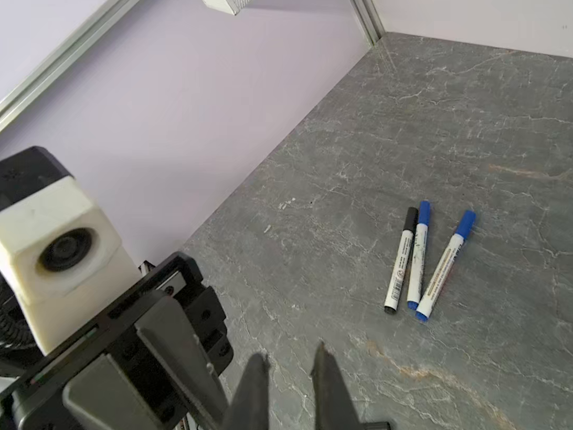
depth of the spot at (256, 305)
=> 56.9 cm
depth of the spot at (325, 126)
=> 70.4 cm
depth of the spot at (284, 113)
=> 77.3 cm
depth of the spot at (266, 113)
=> 75.5 cm
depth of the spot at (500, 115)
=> 49.0 cm
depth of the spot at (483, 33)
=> 56.3 cm
